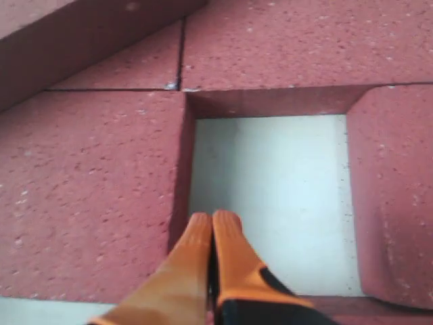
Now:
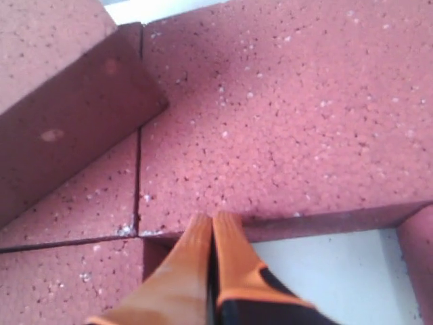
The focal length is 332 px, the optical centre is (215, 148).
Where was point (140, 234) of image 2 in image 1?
[181, 90]
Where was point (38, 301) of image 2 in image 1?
[105, 123]
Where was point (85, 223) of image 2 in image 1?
[140, 78]
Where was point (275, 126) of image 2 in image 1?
[286, 28]
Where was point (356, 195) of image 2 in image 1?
[331, 77]
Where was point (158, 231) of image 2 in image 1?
[196, 89]
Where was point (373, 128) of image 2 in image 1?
[350, 37]
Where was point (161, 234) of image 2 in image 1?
[197, 91]
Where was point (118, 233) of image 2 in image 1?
[165, 87]
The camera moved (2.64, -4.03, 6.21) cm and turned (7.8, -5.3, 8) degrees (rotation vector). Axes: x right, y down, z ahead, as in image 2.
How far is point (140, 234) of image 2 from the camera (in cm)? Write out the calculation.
In image 1: (181, 90)
Lens distortion: small
Without the rotation = (181, 90) rotated by (-7.8, 5.3, -8) degrees = (208, 139)
Shift in y = 139 − 234 = -95 px
Pixels from centre = 139 − 148 = -9 px
Depth = (focal length × move down − pixels from centre × move ahead) / shift = (332 × (-4.03) − (-9) × 6.21) / (-95) = (-1337.96 − (-55.89)) / (-95) = -1282.07 / (-95) = 13.5 cm
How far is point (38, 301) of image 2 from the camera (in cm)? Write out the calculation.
In image 1: (105, 123)
Lens distortion: small
Without the rotation = (105, 123) rotated by (-7.8, 5.3, -8) degrees = (139, 181)
Shift in y = 181 − 301 = -120 px
Pixels from centre = 181 − 148 = 33 px
Depth = (focal length × move down − pixels from centre × move ahead) / shift = (332 × (-4.03) − 33 × 6.21) / (-120) = (-1337.96 − 204.93) / (-120) = -1542.89 / (-120) = 12.9 cm
